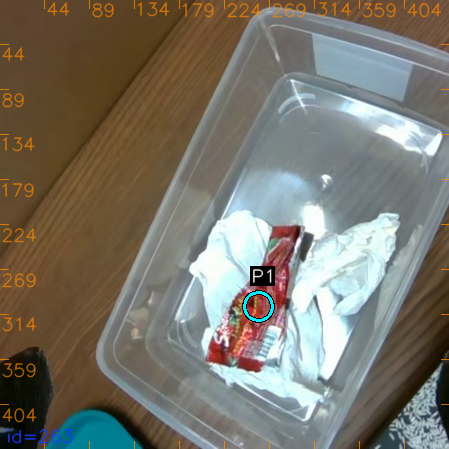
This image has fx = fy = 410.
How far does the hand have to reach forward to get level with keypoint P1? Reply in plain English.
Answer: Approx. 21.2 centimetres.
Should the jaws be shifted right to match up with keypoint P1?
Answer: Yes
